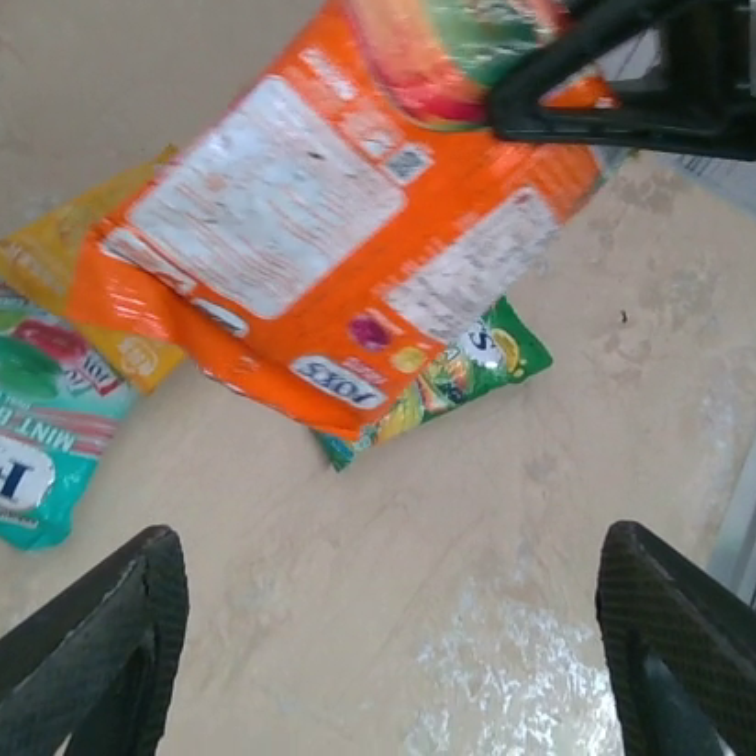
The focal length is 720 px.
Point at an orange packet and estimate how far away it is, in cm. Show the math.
Location: (318, 246)
Endpoints: (197, 362), (555, 4)
Size in pixels = √((555 - 197)² + (362 - 4)²) = 506 px
True size ≈ 15.4 cm
Depth = focal length × true size / size in pixels = 720 × 15.4 / 506 = 21.9 cm
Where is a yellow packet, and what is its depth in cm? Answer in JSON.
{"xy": [35, 259], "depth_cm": 42.6}
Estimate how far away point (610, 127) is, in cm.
20.9
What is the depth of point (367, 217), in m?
0.220
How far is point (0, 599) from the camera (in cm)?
37.9
